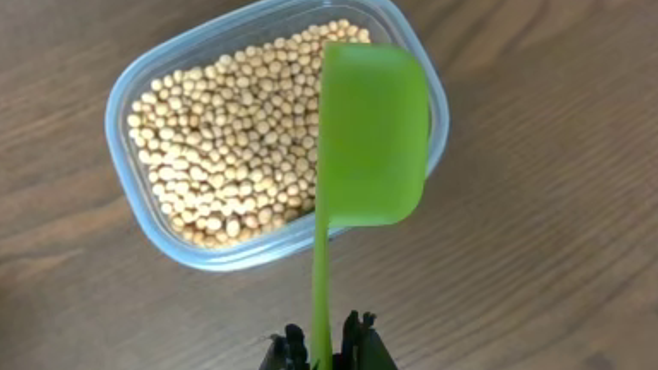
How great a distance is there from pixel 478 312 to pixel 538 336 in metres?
0.036

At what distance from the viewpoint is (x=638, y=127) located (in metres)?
0.349

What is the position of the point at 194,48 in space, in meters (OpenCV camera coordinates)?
(-0.068, -0.069, 0.279)

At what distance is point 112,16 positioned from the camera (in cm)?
35.4

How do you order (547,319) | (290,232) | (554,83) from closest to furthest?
(290,232), (547,319), (554,83)

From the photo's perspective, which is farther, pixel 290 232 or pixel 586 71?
pixel 586 71

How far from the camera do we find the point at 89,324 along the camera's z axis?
1.033 ft

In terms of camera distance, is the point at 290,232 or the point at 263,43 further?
the point at 263,43

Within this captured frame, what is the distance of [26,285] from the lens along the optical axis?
31.8 cm

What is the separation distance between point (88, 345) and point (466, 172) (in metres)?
0.244

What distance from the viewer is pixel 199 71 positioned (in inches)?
11.29

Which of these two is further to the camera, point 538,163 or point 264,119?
point 538,163

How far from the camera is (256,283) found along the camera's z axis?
0.323 m

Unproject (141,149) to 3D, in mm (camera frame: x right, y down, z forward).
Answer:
(-93, -17, 272)

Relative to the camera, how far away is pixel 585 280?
12.95 inches

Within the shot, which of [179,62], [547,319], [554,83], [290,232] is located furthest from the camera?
[554,83]

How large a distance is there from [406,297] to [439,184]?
0.070m

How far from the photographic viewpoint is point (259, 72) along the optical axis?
29.6 cm

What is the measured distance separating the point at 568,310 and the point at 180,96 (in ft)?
0.814

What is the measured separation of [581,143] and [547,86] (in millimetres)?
41

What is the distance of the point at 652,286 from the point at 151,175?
289 mm

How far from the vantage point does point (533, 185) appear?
1.114ft

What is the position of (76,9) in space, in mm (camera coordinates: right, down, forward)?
(-164, -114, 354)
